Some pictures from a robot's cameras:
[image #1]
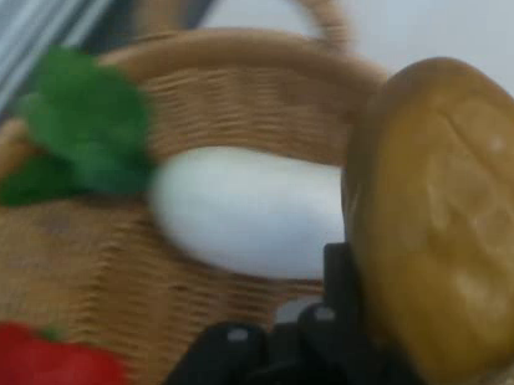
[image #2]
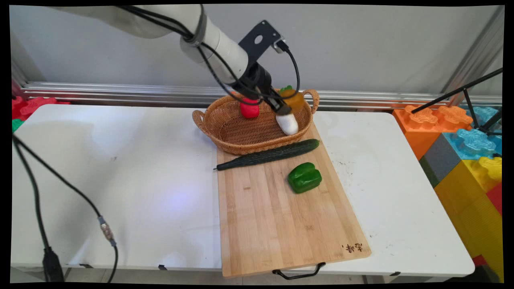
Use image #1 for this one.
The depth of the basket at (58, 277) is 16.0 inches.
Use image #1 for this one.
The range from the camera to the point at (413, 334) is 5.8 inches.
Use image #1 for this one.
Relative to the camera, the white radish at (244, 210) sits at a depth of 14.2 inches.
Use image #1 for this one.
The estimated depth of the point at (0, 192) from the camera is 15.7 inches.
